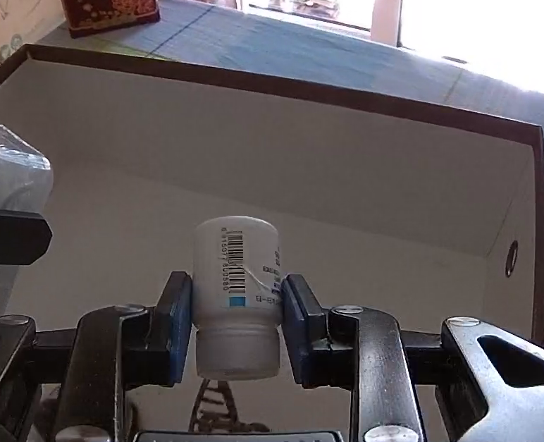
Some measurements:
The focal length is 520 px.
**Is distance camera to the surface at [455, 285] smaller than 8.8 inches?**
nope

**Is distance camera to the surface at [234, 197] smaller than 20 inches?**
yep

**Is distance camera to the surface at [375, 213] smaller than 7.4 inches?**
nope

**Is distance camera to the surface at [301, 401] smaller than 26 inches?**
yep

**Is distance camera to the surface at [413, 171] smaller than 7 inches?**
nope

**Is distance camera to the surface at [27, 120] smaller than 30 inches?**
yep

